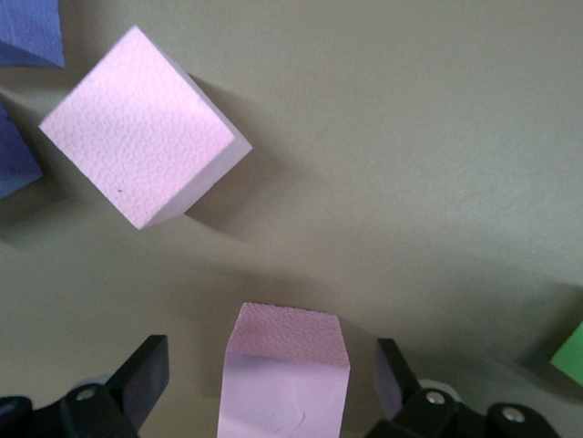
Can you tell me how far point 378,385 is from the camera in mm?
144

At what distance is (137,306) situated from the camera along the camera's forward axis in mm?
224

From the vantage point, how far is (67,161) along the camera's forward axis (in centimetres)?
21.1

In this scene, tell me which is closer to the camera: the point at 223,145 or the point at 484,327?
the point at 223,145

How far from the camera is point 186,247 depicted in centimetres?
21.8

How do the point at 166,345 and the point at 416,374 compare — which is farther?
the point at 416,374

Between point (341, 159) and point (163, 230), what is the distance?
11.6cm

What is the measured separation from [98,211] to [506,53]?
257mm

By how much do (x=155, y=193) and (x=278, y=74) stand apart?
0.10m

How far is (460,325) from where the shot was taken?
225 millimetres

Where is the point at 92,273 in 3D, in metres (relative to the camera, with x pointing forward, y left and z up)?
(0.221, 0.127, -0.032)

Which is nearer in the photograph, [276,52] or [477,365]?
[276,52]

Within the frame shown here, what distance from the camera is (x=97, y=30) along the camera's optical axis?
0.20 m

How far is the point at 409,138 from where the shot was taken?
20.7 centimetres

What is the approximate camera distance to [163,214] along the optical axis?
0.549 feet

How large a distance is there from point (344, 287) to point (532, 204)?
0.12m

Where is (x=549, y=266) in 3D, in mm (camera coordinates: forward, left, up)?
(219, -160, -28)

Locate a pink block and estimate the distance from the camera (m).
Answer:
(283, 370), 0.166 m
